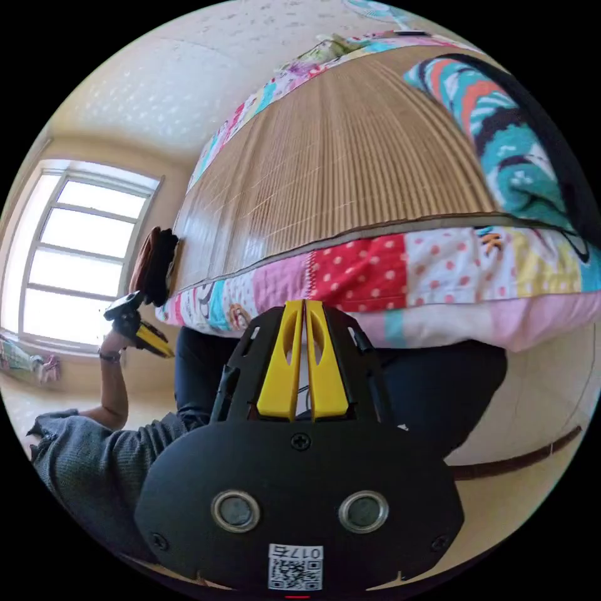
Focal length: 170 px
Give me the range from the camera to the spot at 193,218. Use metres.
0.683 m
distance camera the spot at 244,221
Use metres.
0.348 m
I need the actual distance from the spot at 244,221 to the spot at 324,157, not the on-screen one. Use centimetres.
21.2 cm
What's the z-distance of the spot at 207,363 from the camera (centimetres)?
50.0 cm
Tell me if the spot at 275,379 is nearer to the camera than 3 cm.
no
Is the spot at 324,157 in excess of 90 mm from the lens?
yes
